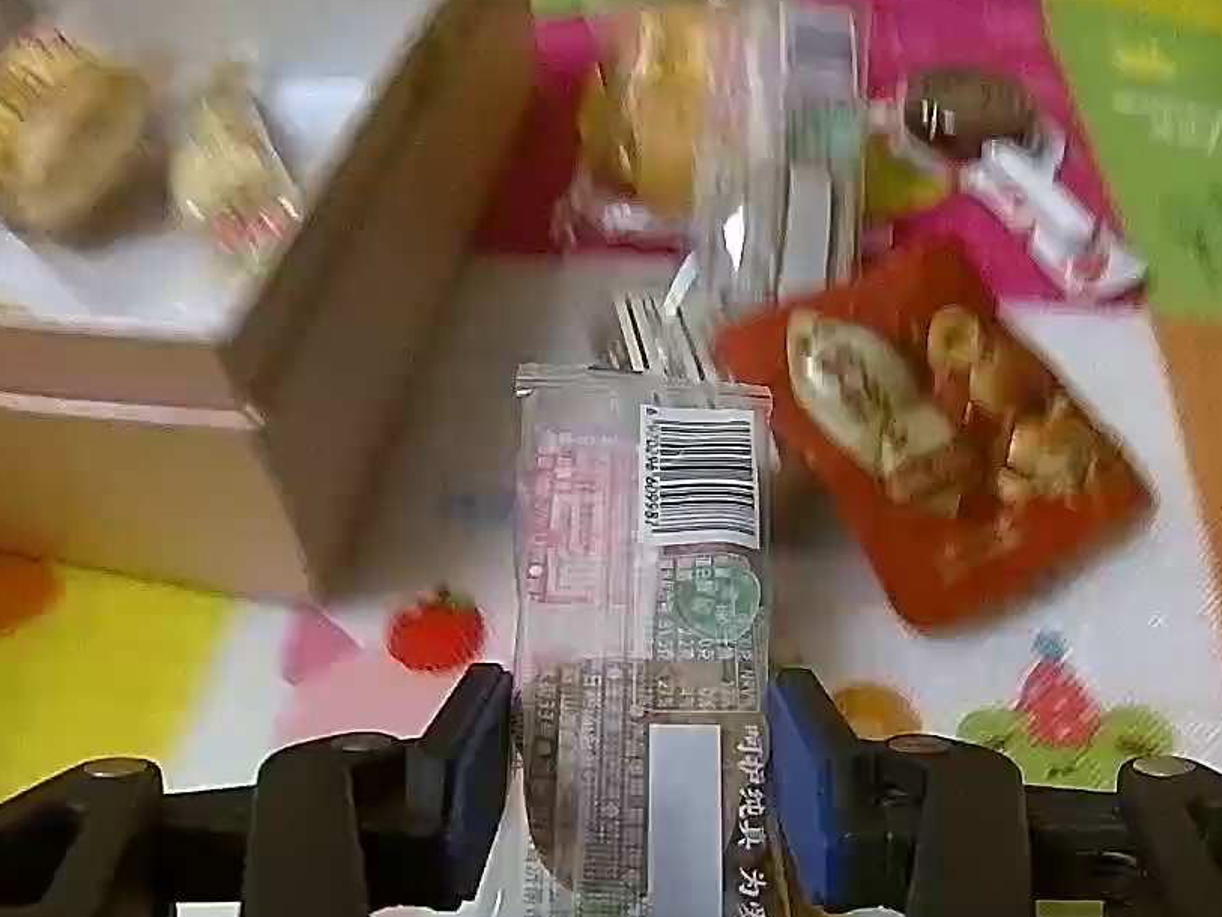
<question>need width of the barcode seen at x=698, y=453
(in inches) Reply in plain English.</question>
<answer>From the image, the width of the barcode seen at x=698, y=453 is estimated at 0.6 inches.</answer>
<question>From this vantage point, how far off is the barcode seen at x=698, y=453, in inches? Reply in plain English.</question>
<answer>The barcode seen at x=698, y=453 has a depth from the camera of 5.7 inches.</answer>
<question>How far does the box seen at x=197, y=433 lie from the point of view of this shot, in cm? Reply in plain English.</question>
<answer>The depth of the box seen at x=197, y=433 is 17.3 centimetres.</answer>
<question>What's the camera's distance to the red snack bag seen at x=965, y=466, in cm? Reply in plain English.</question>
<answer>The estimated depth of the red snack bag seen at x=965, y=466 from the camera is 21.4 centimetres.</answer>
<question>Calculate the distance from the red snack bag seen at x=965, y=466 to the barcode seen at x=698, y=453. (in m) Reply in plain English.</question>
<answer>The distance separating the red snack bag seen at x=965, y=466 and the barcode seen at x=698, y=453 is roughly 0.090 metres.</answer>
